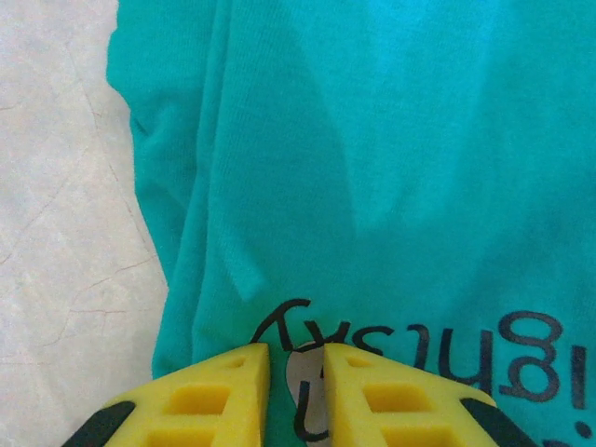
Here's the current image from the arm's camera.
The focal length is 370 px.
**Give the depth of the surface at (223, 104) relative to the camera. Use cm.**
8 centimeters.

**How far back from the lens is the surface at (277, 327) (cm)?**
9 centimeters.

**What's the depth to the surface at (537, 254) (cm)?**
9 centimeters.

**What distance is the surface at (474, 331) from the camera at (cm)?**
9 centimeters.

